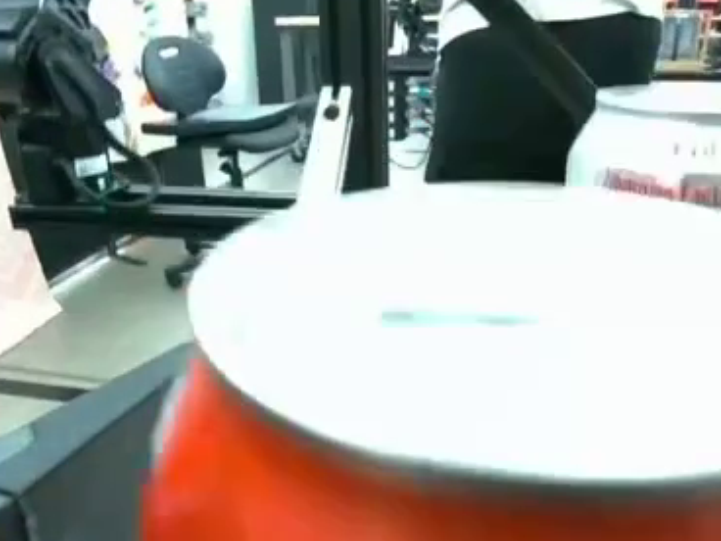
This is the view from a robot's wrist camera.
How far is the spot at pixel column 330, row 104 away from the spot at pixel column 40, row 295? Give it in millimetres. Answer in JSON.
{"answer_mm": 2076}
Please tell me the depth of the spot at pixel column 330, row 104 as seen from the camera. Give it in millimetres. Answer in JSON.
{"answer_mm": 406}
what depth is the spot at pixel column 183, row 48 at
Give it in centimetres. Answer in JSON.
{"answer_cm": 255.2}
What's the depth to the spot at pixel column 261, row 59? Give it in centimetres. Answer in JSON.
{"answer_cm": 378.0}
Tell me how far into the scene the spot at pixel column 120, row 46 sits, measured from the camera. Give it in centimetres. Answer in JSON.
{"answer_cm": 267.3}
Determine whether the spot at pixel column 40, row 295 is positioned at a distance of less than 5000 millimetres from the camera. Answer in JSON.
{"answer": true}
